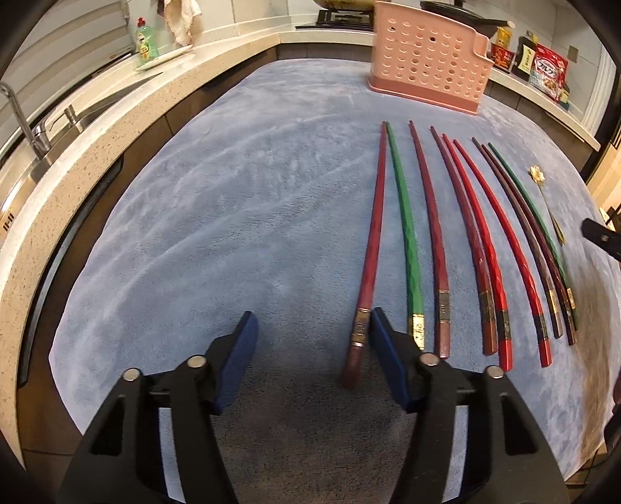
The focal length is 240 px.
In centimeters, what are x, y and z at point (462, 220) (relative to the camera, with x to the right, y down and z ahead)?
(11.4, -2.4, 15.4)

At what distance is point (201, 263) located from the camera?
0.452 ft

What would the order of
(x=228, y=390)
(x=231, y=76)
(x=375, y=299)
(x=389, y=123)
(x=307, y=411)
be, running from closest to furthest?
1. (x=228, y=390)
2. (x=307, y=411)
3. (x=375, y=299)
4. (x=389, y=123)
5. (x=231, y=76)

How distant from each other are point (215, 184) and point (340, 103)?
0.184m

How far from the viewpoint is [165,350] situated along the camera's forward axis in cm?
10.9

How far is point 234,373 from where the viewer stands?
78mm

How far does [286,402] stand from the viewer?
9.9cm

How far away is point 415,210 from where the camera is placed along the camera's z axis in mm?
158

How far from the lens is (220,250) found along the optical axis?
0.143 m

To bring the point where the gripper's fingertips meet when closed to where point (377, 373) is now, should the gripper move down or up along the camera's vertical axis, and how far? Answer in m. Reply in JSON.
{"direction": "down", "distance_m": 0.026}

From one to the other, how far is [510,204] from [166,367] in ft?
0.984

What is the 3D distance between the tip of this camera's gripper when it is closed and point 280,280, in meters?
0.025

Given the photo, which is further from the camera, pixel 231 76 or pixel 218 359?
pixel 231 76

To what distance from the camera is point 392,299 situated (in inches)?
4.92

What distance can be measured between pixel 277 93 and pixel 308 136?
5.30 inches

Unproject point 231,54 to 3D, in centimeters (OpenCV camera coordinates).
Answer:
(-15.8, -39.0, 33.0)

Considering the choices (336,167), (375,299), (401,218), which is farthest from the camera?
(336,167)

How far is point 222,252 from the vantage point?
0.465 ft

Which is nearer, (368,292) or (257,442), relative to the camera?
(257,442)

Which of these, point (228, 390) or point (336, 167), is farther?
point (336, 167)

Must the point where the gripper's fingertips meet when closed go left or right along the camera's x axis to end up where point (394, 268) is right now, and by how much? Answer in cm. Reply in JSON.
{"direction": "right", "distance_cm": 4.9}

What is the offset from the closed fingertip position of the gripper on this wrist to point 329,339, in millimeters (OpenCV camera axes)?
(9, 10, -16)

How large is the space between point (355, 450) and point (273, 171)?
0.194 m

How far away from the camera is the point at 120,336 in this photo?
111 millimetres

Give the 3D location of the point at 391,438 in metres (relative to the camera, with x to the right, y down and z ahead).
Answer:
(0.039, 0.093, 0.086)

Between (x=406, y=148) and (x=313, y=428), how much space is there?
23.1 centimetres

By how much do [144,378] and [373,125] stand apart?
27.0cm
